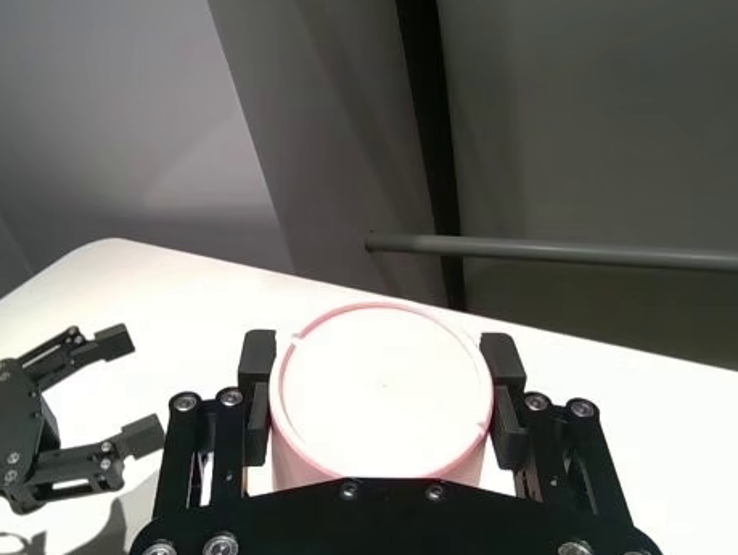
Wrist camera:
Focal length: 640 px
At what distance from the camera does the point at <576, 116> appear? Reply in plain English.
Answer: Approximately 83.7 centimeters.
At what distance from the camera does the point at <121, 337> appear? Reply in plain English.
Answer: Approximately 35.7 centimeters.
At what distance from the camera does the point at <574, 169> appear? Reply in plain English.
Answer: Approximately 88.3 centimeters.
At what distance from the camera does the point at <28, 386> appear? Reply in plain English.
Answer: Approximately 32.3 centimeters.
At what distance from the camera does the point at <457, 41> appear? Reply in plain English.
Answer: Approximately 85.4 centimeters.
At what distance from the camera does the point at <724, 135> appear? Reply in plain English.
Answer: Approximately 77.8 centimeters.
